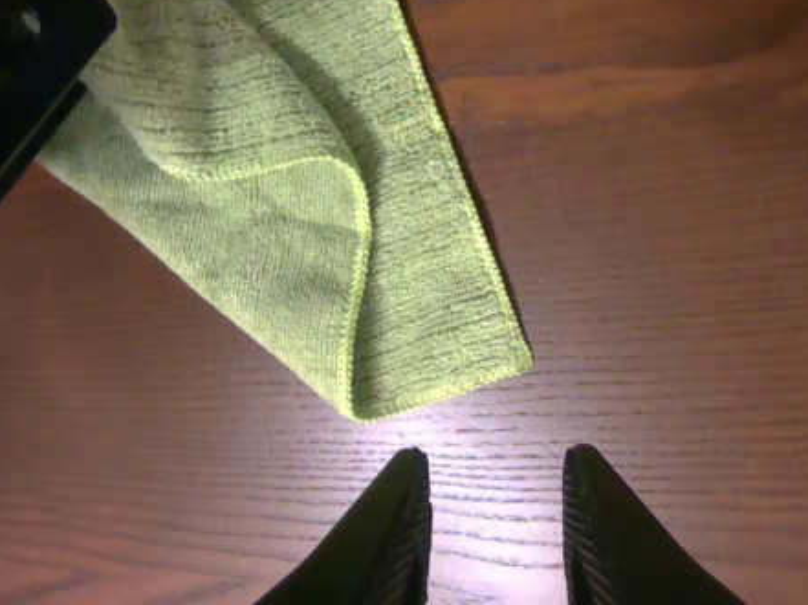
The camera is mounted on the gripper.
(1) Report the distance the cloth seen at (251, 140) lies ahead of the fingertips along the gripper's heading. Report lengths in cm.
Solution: 14.4 centimetres
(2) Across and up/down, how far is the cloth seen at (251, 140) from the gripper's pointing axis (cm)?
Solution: 8.7 centimetres to the left and 2.5 centimetres up
